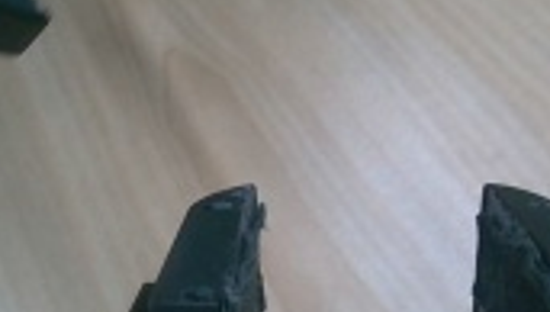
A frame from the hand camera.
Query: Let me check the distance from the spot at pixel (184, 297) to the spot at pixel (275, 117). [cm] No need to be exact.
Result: Approx. 14 centimetres.
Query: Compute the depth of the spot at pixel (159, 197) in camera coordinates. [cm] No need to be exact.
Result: Approx. 20 centimetres.
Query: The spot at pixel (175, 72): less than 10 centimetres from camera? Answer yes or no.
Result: No.
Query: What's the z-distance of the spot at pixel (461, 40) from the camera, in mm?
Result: Approx. 217 millimetres.
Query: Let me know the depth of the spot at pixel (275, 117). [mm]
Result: Approx. 212 millimetres.
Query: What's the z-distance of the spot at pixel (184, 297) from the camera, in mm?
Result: Approx. 75 millimetres.
